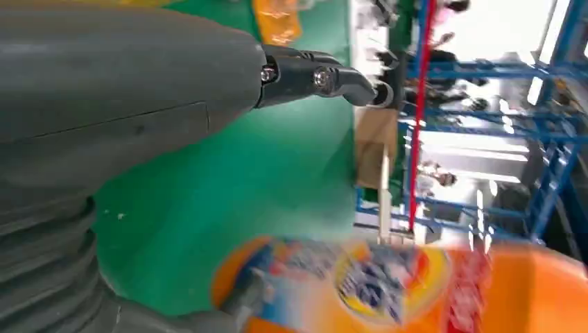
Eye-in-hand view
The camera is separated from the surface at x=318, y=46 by 63.7 centimeters.
